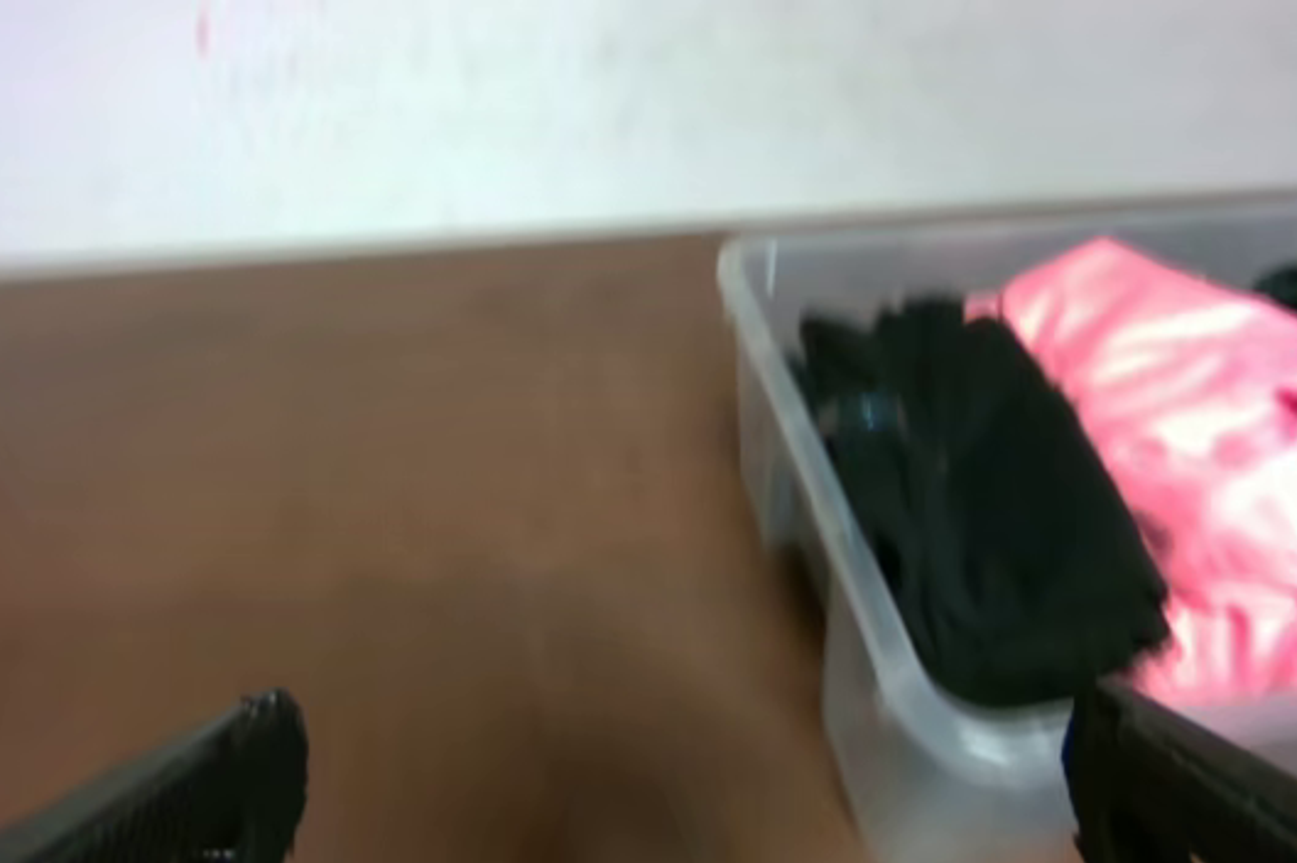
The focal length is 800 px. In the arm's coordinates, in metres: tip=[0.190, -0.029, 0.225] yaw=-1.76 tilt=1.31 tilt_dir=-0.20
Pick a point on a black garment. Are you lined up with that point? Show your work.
Black garment: pixel (1023, 579)
Spot straight below the gripper: below the image
Gap right in the image ~ 0.126 m
Gap up in the image ~ 0.123 m
Image right, in the arm's axes = (cos(yaw), sin(yaw)) = (cos(-1.76), sin(-1.76)) = (-0.188, -0.982)
Image up, in the arm's axes = (-sin(yaw), cos(yaw)) = (0.982, -0.188)
Move = gap right * image right + gap up * image up = 0.126 * (-0.188, -0.982) + 0.123 * (0.982, -0.188) = (0.097, -0.147) m
New position = tip + move = (0.190, -0.029) + (0.097, -0.147) = (0.287, -0.176) m
Distance to move = sqrt(0.097**2 + (-0.147)**2) = 0.176 m
Lined up (within 0.02 m)? 0.176 >= 0.02, so no
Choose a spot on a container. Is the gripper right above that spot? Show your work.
Container: pixel (947, 763)
Spot straight below the gripper: below the image
Gap right in the image ~ 0.077 m
Gap up in the image ~ 0.051 m
Image right, in the arm's axes = (cos(yaw), sin(yaw)) = (cos(-1.76), sin(-1.76)) = (-0.188, -0.982)
Image up, in the arm's axes = (-sin(yaw), cos(yaw)) = (0.982, -0.188)
Move = gap right * image right + gap up * image up = 0.077 * (-0.188, -0.982) + 0.051 * (0.982, -0.188) = (0.036, -0.085) m
New position = tip + move = (0.190, -0.029) + (0.036, -0.085) = (0.226, -0.114) m
Distance to move = sqrt(0.036**2 + (-0.085)**2) = 0.092 m
Lined up (within 0.02 m)? 0.092 >= 0.02, so no
